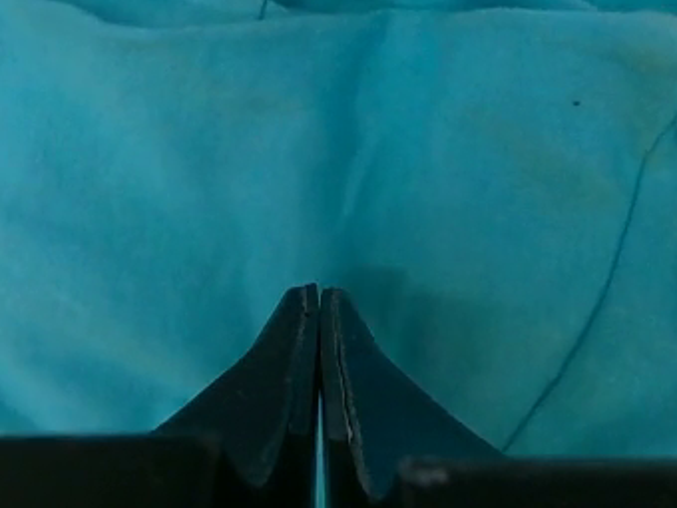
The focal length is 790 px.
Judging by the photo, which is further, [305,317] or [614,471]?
[305,317]

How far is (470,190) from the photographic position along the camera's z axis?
0.138 metres

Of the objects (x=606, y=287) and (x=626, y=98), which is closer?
(x=626, y=98)

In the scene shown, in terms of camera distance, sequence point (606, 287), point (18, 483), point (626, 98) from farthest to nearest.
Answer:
point (606, 287)
point (626, 98)
point (18, 483)

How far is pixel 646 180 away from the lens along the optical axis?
13.2cm

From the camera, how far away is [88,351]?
0.545ft

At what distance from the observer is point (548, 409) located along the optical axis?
0.491 feet

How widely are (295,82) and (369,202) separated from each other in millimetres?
27

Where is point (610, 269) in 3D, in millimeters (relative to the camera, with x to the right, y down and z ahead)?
(48, 3, 139)

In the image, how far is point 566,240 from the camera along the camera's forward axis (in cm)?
13.7

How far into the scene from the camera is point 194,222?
156mm

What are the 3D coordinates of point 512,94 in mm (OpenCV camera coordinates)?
(29, -26, 128)

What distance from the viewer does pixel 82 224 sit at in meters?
0.158

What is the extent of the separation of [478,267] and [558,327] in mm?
18

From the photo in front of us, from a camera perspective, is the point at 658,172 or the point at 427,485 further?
the point at 658,172

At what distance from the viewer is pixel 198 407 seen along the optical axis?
0.298 ft

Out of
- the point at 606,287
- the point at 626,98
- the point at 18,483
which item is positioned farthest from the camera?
the point at 606,287

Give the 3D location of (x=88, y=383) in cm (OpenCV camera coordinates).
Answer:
(-5.4, 2.8, 16.9)

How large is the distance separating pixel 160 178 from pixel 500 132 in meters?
0.066

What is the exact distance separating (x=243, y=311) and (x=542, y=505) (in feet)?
0.434

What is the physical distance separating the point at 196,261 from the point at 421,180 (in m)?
0.049

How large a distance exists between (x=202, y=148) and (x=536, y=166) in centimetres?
6.2

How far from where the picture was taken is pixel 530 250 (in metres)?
0.140
